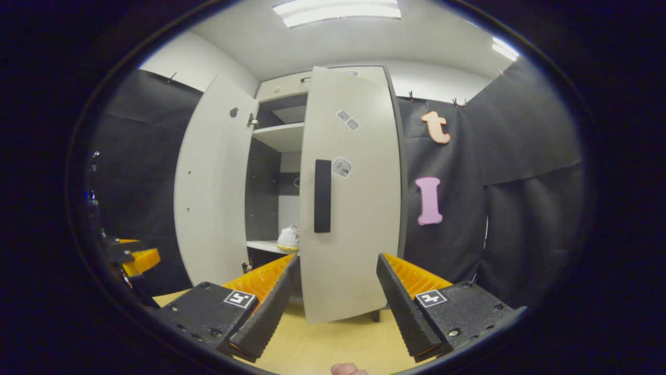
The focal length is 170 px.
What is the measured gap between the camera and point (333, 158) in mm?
382

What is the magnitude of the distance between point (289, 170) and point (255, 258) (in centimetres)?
48.9

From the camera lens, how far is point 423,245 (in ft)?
2.83

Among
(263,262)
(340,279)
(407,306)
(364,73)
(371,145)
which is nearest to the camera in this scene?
(407,306)

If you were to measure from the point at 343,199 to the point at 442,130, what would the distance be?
41.43 inches

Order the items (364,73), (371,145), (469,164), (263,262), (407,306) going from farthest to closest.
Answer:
(469,164) → (263,262) → (364,73) → (371,145) → (407,306)

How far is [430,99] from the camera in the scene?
100.2cm

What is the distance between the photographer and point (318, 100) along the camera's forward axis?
1.252 ft

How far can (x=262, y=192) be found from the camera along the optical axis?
651 mm

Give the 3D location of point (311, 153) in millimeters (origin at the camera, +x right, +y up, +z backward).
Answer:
(-52, 95, -364)

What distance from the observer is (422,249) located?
33.91 inches

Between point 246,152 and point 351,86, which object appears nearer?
point 351,86

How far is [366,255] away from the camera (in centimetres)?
38.0

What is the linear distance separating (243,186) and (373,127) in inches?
18.49

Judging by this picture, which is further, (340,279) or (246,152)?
(246,152)

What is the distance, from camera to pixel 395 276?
10.0 cm

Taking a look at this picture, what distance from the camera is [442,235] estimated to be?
2.783 ft

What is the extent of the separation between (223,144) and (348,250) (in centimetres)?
49.8

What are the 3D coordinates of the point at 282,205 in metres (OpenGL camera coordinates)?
(-0.255, -0.081, -0.789)

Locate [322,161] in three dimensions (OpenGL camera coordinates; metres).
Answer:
(-0.025, 0.072, -0.348)

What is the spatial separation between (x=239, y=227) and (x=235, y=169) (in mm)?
221

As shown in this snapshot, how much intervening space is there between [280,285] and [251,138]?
2.042ft

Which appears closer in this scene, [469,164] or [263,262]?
[263,262]
